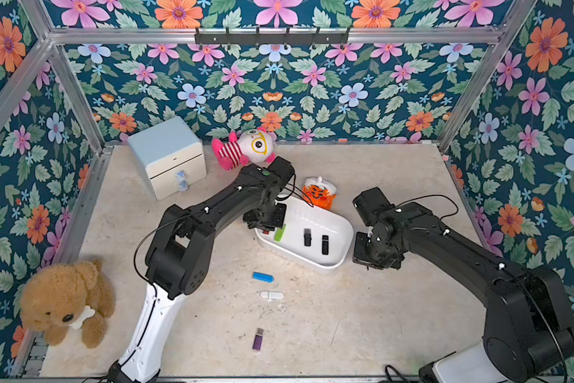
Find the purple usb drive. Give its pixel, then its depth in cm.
(257, 343), 82.8 cm
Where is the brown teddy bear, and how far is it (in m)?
(55, 299), 0.699 m
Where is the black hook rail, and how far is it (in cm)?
(257, 38), 94.1 cm
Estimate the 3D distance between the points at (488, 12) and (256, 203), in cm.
78.8
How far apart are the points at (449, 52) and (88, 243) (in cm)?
113.7
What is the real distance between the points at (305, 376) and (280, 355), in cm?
6.8
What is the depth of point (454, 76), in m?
1.071
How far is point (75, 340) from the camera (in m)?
0.829
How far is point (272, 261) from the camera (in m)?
0.963
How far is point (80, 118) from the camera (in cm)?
115.6
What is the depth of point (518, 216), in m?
0.935
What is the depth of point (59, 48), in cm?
97.9
